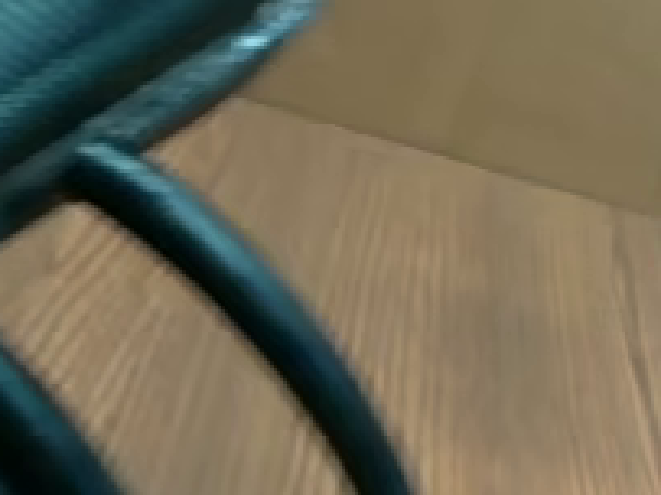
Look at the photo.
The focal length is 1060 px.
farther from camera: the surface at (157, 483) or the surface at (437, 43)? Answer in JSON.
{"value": "surface at (437, 43)"}
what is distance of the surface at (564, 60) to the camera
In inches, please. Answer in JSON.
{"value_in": 31.0}
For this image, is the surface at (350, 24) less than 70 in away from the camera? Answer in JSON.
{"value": true}
